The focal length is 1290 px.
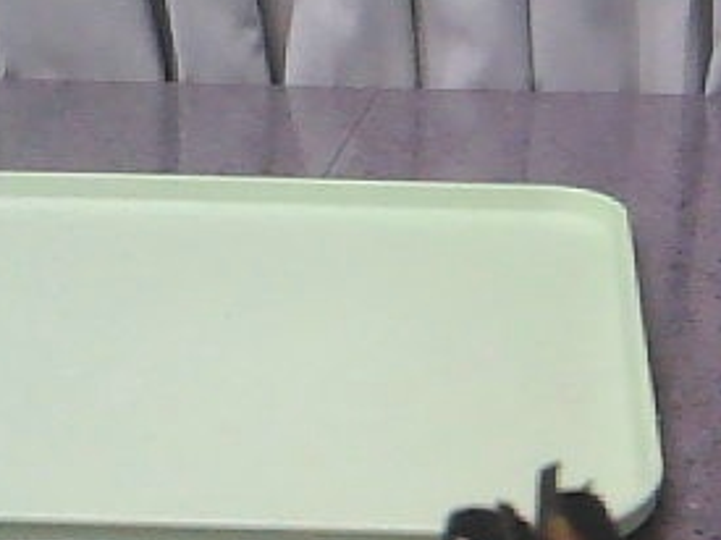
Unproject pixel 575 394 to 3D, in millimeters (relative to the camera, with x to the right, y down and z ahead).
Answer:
(63, 37, 378)

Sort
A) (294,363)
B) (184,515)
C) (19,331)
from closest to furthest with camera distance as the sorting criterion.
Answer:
(184,515), (294,363), (19,331)

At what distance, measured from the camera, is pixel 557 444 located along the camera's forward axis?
0.352m

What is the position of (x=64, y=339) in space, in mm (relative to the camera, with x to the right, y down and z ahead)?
(-94, 22, 428)

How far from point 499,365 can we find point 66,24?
0.477 metres

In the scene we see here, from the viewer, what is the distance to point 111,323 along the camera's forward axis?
1.436ft

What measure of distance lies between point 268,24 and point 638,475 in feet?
1.705

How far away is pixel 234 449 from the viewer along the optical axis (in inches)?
14.04

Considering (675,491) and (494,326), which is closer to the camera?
(675,491)

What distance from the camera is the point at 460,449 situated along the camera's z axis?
351mm

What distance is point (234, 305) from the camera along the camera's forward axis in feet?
1.474

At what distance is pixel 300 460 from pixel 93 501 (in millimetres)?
53

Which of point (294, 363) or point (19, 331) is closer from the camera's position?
point (294, 363)

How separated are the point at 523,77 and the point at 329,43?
11.6 cm

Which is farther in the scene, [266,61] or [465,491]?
[266,61]

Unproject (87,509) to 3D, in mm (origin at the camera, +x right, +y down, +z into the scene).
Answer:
(-67, 59, 331)

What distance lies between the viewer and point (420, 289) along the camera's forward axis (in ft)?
1.504

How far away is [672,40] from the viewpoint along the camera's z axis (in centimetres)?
72.4

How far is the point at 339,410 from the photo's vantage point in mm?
375

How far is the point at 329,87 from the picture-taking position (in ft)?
2.507

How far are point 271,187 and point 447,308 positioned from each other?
0.133m

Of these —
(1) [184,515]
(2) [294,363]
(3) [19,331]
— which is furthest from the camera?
(3) [19,331]

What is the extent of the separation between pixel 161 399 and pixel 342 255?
12.7 cm
